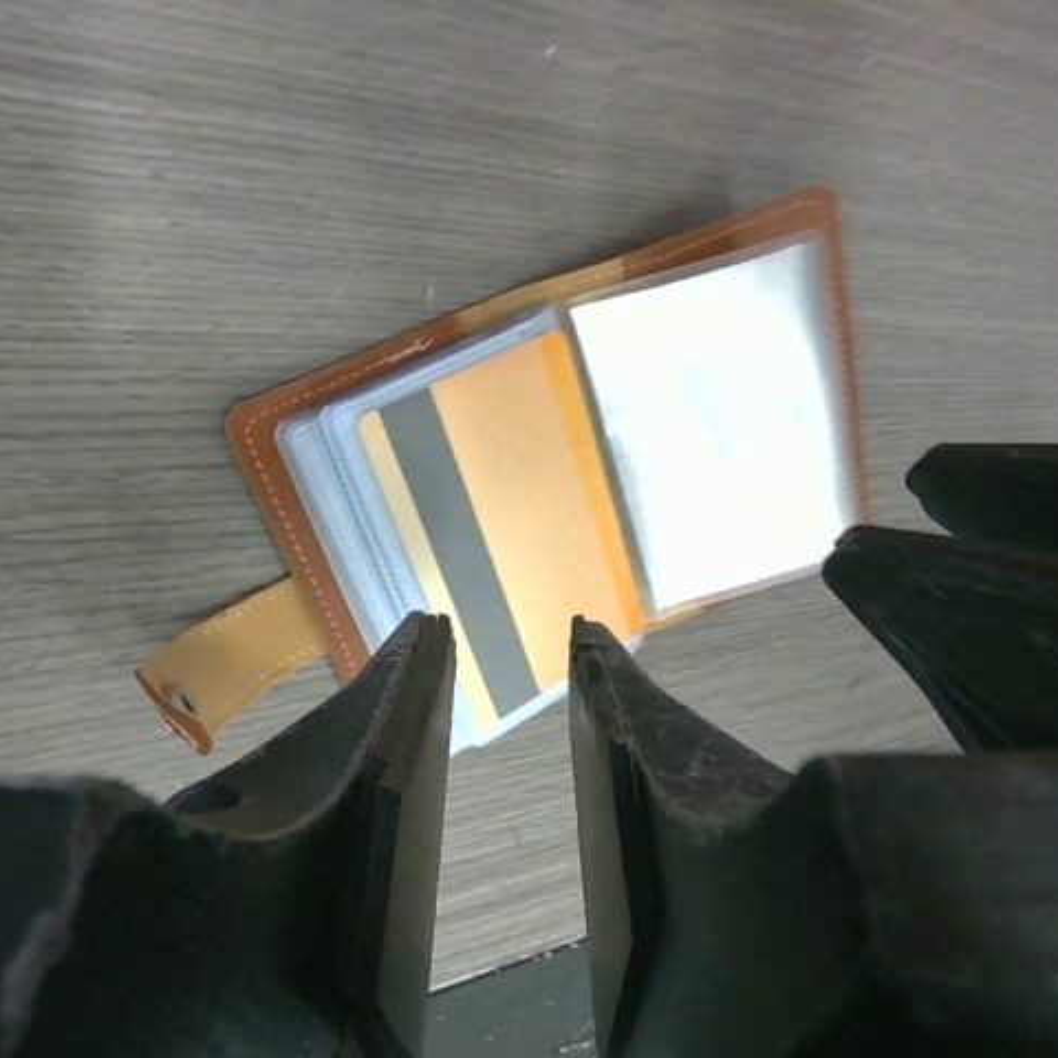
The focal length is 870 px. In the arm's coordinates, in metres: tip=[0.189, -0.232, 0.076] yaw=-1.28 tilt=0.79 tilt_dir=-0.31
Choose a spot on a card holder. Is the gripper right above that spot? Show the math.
Card holder: at (331, 622)
Spot straight below the gripper: (389, 563)
Error right in the picture: about -0.011 m
Error up in the picture: about -0.016 m
Picture right, in the arm's axes = (cos(yaw), sin(yaw)) = (cos(-1.28), sin(-1.28)) = (0.287, -0.958)
Picture up, in the arm's axes = (-sin(yaw), cos(yaw)) = (0.958, 0.287)
Move = error right * picture right + error up * picture up = -0.011 * (0.287, -0.958) + (-0.016) * (0.958, 0.287) = (-0.018, 0.006) m
Target = tip + move = (0.189, -0.232) + (-0.018, 0.006) = (0.171, -0.226) m
Distance to move = sqrt((-0.018)^2 + 0.006^2) = 0.019 m
Lined up (within 0.02 m)? 0.019 < 0.02, so yes
